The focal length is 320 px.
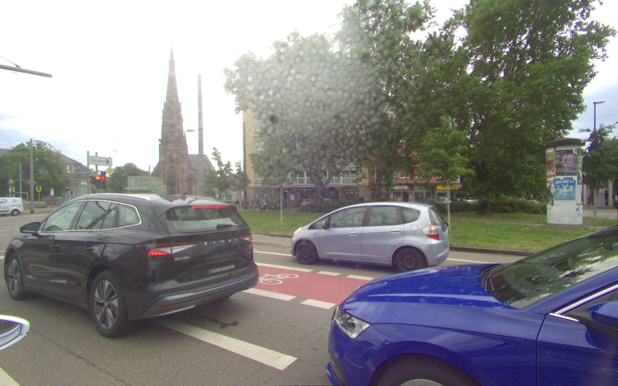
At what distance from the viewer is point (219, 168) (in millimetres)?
28583

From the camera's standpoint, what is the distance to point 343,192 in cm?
5631

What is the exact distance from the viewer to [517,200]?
25.8 meters

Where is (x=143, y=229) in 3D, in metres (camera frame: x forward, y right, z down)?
(3.54, -1.86, 0.33)

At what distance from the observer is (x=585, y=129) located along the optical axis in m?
20.2

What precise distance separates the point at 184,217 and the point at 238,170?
34370 millimetres

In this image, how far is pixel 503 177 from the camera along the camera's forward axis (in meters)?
25.6

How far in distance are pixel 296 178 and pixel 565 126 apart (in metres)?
33.9

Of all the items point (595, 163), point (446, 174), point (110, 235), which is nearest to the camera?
point (110, 235)

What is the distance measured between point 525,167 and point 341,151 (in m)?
13.4

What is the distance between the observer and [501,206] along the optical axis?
2928 cm

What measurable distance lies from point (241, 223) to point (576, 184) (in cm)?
1690

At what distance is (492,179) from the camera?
25.1m

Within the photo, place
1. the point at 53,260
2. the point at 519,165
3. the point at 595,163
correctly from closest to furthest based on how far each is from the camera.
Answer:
the point at 53,260 → the point at 595,163 → the point at 519,165

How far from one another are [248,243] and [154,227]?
48.3 inches

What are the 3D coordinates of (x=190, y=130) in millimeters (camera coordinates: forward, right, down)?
(22725, -8569, -4733)

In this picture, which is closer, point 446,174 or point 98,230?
point 98,230

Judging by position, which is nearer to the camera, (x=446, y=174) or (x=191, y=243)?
(x=191, y=243)

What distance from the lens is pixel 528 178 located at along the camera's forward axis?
2188cm

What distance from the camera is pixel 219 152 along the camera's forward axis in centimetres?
2847

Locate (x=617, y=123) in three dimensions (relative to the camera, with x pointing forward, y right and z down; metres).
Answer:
(18.85, 18.40, -4.35)

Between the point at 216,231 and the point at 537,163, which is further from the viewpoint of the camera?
the point at 537,163

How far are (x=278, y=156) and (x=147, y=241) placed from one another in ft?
52.2
